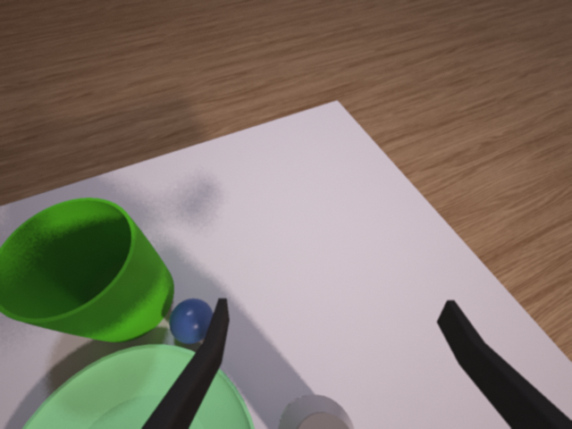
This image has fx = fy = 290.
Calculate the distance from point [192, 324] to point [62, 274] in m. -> 0.131 meters
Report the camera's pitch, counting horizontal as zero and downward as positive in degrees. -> 58°
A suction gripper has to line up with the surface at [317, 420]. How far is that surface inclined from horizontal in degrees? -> 0°
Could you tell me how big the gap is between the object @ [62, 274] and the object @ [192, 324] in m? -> 0.013 meters
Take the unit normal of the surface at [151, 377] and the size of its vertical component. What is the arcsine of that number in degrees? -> 73°
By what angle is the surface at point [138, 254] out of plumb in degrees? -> 0°
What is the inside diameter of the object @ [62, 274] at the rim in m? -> 0.093 meters
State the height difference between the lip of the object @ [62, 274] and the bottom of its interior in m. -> 0.104 meters
